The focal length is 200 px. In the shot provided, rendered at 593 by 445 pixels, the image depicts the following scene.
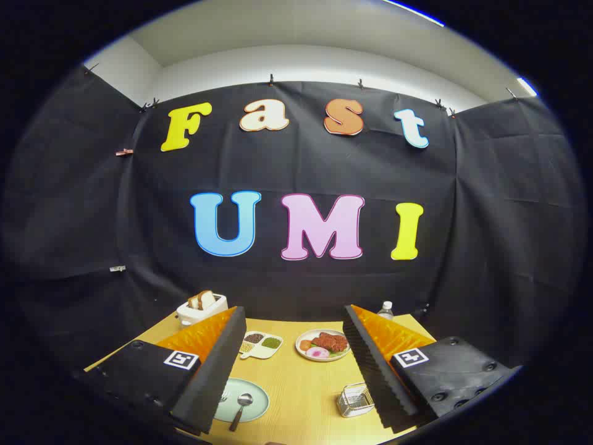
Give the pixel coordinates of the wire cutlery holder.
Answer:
(356, 400)

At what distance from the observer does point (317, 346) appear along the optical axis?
0.58m

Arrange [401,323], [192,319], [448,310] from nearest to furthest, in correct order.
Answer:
[192,319]
[401,323]
[448,310]

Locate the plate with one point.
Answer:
(257, 405)

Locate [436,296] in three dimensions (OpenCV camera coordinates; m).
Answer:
(0.782, 0.461, 0.859)

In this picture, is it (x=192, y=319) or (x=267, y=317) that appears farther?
(x=267, y=317)

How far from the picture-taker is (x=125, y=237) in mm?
830

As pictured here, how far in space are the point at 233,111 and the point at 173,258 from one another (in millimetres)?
903

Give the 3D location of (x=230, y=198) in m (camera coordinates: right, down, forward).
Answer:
(-0.294, -0.126, 0.860)

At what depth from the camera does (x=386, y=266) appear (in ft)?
2.82

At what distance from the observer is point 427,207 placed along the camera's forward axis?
2.791 ft

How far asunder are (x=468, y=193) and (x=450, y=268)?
1.565 feet

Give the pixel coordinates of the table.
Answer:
(304,389)

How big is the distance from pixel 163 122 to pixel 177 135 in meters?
0.20

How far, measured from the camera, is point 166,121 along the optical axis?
0.85 meters

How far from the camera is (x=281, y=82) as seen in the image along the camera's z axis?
33.10 inches

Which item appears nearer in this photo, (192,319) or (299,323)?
(192,319)

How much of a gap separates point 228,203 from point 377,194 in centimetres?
66.5

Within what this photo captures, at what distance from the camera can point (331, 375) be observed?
1.408ft

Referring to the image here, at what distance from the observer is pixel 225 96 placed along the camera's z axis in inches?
33.32
